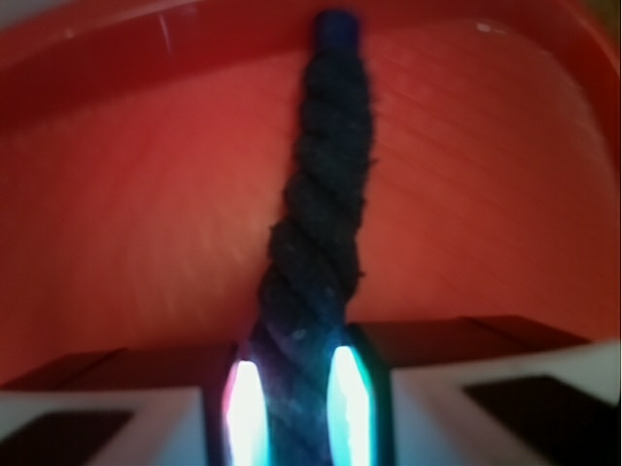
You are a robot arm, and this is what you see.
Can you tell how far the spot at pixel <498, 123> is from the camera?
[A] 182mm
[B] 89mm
[B]
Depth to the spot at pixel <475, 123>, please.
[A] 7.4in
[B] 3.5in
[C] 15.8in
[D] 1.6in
[B]
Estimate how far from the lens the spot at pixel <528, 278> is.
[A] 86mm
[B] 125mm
[A]
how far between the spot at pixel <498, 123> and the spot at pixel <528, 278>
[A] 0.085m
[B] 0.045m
[B]
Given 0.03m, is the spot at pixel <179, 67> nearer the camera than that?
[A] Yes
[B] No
[B]
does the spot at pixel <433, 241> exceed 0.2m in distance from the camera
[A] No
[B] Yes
[A]
